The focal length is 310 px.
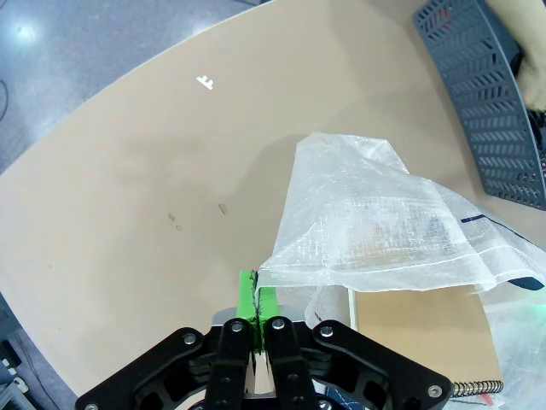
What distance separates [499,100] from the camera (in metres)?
0.243

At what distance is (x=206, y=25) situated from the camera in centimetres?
106.5

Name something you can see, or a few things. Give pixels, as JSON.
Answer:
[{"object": "tan-brown spiral notebook", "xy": [420, 328]}]

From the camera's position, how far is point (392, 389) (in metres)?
0.073

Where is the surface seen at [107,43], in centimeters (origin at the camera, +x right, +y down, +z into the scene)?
(-69.7, -69.7, 103.8)

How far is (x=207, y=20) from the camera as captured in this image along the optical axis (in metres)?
1.063

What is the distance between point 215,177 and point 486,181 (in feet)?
1.130

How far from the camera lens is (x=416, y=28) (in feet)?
1.034

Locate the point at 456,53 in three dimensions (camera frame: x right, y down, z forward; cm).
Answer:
(20.4, -17.2, 26.9)

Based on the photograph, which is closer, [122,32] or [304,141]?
[304,141]

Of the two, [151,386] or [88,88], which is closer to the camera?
[151,386]

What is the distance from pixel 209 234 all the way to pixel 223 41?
0.713ft

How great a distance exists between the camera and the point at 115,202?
324mm

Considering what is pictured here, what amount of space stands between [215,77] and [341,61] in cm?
14.3

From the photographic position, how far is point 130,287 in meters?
0.340

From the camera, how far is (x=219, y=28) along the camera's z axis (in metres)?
0.303

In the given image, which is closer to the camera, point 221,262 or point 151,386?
point 151,386

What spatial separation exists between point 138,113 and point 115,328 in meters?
0.270
